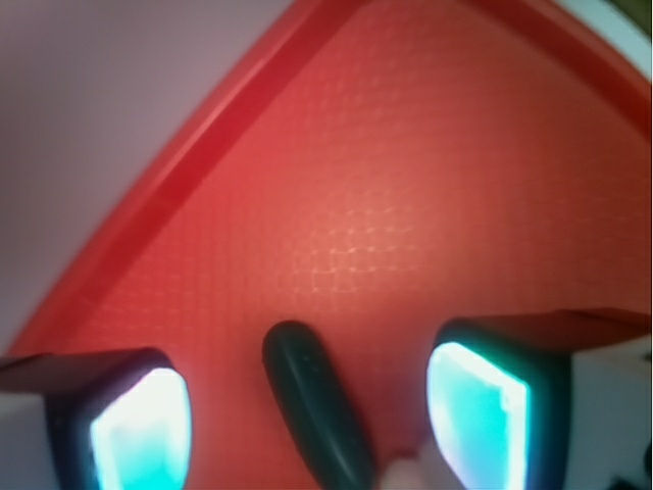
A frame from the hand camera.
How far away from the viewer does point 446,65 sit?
15.5 cm
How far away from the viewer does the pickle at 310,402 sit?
13.0 cm
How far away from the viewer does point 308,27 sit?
16.0 cm
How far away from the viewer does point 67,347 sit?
18.0 cm
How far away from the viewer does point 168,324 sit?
16.7 cm
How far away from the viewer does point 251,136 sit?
16.9 cm
